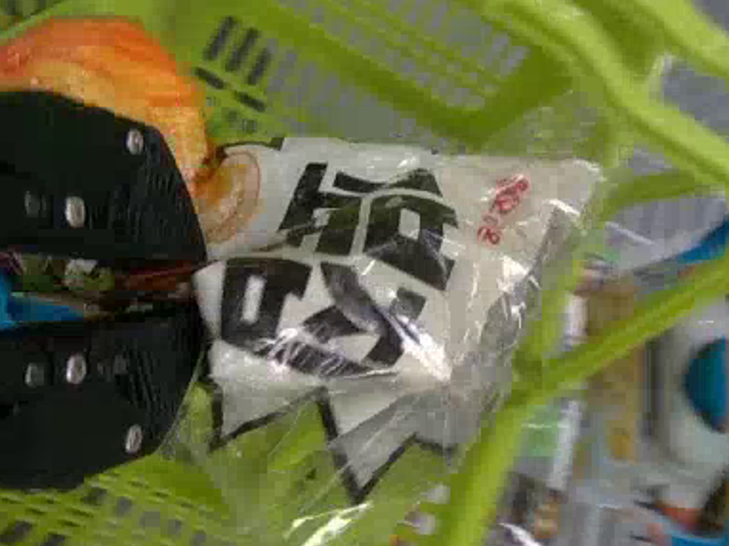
What's the depth of the point at <10, 380> in this frame? Answer in inches.
5.4

Can you tell how far the point at <105, 394> is from the camera? Answer in inches.
6.0

Which sits in front relative to the camera, the point at <46, 394> or the point at <163, 344>?
point at <46, 394>

How far does the point at <113, 140> lie from the point of view of this shot? Answer in inches.
5.9

The point at <46, 394> from the point at <132, 149>, distance? Answer in inches.
2.0

Depth reading at the point at <126, 411>? Answer in inches.
6.2

